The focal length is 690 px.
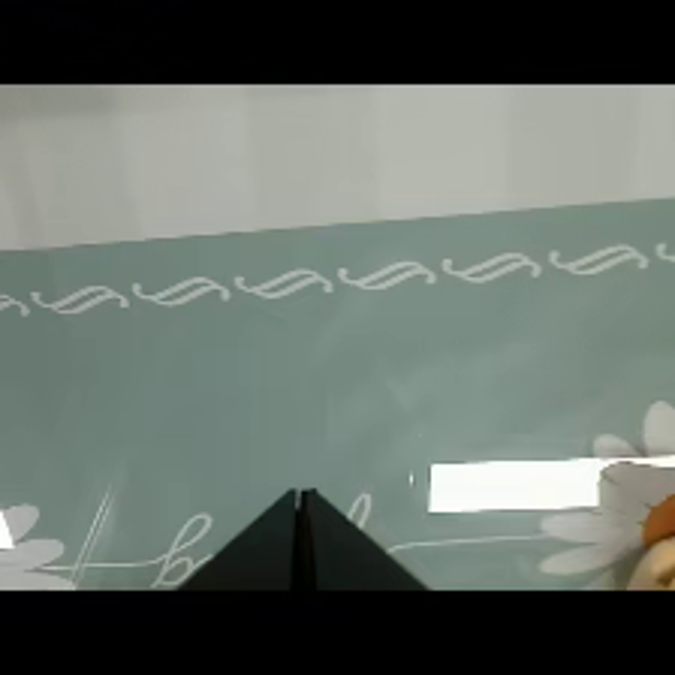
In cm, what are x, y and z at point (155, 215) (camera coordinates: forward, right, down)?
(24.1, -4.8, -5.6)

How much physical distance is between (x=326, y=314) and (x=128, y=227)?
0.256ft

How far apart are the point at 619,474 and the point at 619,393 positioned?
0.126ft

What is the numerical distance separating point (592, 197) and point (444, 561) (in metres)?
0.16

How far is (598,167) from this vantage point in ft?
0.78

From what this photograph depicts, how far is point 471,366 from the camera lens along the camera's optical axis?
269 millimetres

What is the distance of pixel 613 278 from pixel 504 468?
0.285 ft

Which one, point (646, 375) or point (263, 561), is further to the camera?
point (646, 375)

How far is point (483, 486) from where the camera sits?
29.2 centimetres

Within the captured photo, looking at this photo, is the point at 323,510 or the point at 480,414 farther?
the point at 480,414

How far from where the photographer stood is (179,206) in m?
0.24

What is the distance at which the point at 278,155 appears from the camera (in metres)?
0.23

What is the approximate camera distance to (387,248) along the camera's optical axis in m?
0.25

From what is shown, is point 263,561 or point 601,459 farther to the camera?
point 601,459

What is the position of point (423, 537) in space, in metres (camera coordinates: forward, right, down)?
(0.300, 0.057, 0.071)

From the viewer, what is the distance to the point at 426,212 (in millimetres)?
241

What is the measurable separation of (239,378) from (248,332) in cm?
2.0

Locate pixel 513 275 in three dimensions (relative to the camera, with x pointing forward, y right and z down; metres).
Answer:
(0.253, 0.081, -0.036)

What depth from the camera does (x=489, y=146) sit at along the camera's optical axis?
233 mm

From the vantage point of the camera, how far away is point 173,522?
298 millimetres

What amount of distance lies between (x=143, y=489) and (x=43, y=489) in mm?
42
